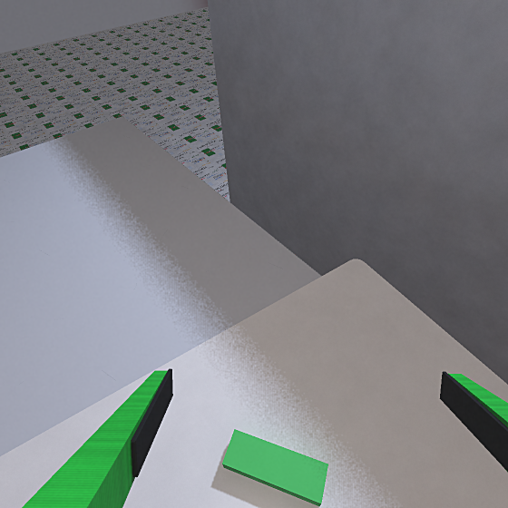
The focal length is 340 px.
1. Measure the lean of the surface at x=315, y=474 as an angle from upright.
about 90 deg
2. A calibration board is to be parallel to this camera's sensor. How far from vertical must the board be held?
about 47 deg
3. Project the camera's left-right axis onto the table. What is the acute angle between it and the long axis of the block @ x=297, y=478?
about 19 deg
